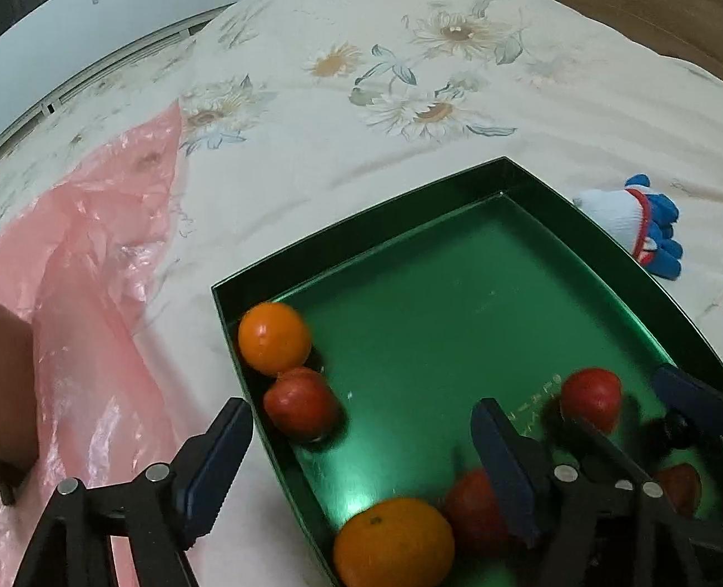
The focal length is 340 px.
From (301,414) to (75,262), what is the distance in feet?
0.588

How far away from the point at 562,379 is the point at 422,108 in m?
0.293

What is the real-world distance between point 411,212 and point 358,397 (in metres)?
0.122

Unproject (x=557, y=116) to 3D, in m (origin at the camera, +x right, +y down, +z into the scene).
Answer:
(0.212, -0.195, 0.289)

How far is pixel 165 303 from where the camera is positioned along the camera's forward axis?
0.202 meters

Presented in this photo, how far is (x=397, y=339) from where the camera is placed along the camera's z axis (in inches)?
7.12

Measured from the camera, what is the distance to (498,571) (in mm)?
102

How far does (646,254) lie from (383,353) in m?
0.194

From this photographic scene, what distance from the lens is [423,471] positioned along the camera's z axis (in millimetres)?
138

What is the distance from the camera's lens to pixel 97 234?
201mm

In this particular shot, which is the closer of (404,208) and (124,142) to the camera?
(404,208)

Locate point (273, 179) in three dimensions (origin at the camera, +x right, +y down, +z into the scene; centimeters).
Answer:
(-7.5, -9.8, 27.2)

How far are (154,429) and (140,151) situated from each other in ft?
1.184

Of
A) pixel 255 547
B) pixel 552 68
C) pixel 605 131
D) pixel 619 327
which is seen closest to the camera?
pixel 255 547

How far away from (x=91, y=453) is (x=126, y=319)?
0.389ft

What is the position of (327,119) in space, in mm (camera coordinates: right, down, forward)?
(-35, -184, 326)

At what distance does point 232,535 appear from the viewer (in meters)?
0.121

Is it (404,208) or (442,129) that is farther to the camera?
(442,129)

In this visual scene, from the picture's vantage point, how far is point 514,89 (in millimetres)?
324

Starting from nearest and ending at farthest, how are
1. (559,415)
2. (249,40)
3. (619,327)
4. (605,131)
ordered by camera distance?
(559,415) → (619,327) → (605,131) → (249,40)

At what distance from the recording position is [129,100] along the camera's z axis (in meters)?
0.540

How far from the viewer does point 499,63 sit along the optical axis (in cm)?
34.6

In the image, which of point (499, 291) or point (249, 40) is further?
point (249, 40)
